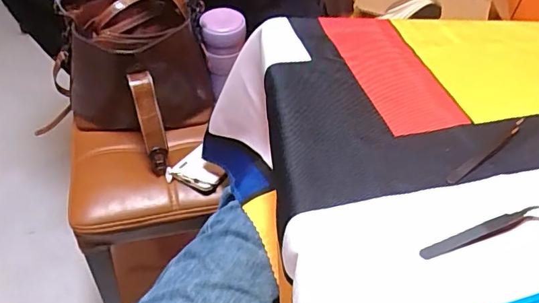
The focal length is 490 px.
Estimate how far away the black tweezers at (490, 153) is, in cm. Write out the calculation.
Edge pixels: (446, 182), (524, 121)
Actual span across the view ≈ 9.1 cm
Apparent span = sqrt((524 - 446)^2 + (182 - 121)^2) = 99 px
Distance = focal length * actual span / apparent span = 490 * 9.1 / 99 = 45.0 cm
